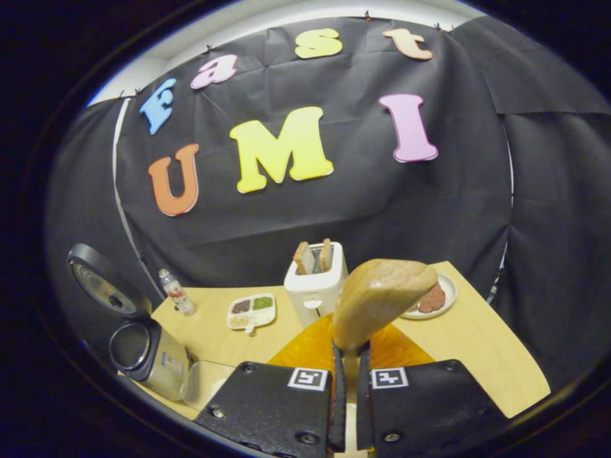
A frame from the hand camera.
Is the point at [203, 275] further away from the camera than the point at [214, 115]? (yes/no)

yes

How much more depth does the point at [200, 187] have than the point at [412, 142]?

roughly 164 mm

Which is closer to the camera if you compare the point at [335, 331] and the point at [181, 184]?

the point at [335, 331]

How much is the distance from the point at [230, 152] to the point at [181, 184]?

roughly 271 mm

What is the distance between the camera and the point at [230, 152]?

roughly 709 mm

